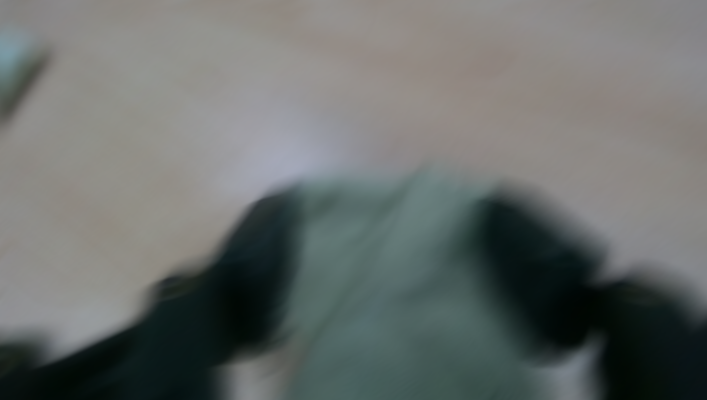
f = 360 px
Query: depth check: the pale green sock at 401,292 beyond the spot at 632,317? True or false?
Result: True
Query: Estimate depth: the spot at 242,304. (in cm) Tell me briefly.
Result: That's 7.0 cm.
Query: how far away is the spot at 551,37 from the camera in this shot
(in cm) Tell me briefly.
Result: 16.6 cm or so.
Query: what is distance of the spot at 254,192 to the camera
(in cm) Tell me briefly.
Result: Somewhere near 13.6 cm.
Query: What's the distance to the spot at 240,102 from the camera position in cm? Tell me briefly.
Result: 15.6 cm.
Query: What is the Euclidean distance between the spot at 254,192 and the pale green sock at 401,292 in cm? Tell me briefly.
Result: It's about 7.1 cm.
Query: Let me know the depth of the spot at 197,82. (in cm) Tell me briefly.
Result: Roughly 16.3 cm from the viewpoint.
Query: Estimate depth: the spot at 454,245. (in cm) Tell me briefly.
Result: Approximately 9.7 cm.
